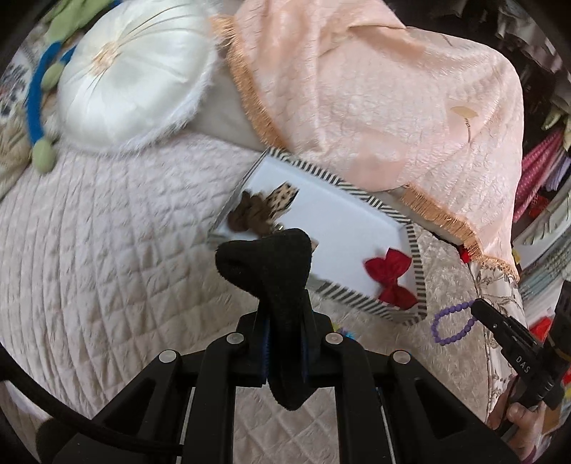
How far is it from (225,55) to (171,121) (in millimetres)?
172

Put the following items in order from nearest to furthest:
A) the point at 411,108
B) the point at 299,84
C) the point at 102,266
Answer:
the point at 102,266
the point at 299,84
the point at 411,108

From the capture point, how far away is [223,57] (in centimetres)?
30.7

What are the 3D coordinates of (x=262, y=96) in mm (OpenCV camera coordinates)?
(-45, -269, 376)

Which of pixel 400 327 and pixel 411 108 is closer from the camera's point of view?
pixel 400 327

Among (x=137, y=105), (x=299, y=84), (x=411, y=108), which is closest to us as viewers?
(x=137, y=105)

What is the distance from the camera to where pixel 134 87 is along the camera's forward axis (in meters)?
0.232

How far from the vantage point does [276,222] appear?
32.1cm

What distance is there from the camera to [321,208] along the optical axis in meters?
0.378

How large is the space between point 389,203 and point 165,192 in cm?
45.8

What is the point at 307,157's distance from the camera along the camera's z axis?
0.415 m

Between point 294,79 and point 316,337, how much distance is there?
0.397 m

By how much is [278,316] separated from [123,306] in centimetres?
19.4

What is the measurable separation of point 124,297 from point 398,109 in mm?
536

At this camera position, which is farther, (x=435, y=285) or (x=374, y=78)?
(x=435, y=285)

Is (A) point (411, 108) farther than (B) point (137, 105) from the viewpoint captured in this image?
Yes

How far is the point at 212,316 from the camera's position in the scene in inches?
8.28

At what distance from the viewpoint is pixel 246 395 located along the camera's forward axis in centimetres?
16.7

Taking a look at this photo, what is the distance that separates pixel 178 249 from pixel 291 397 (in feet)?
0.708

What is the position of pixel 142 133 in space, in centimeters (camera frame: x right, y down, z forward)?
(-24.0, -16.9, 28.5)

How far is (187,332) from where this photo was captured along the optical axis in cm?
18.9

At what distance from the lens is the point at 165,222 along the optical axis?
262 mm

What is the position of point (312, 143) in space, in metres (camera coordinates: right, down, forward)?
(0.052, -0.170, 0.395)
